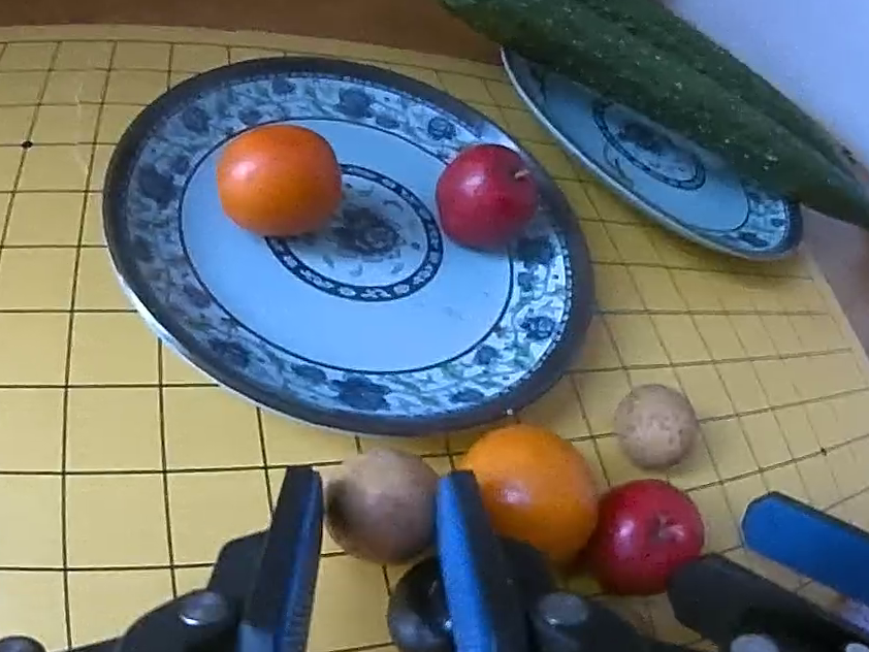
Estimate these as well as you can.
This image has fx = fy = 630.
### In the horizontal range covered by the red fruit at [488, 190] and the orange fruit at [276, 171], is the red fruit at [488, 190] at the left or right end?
right

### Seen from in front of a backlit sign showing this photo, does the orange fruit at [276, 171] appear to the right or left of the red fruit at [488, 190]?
left

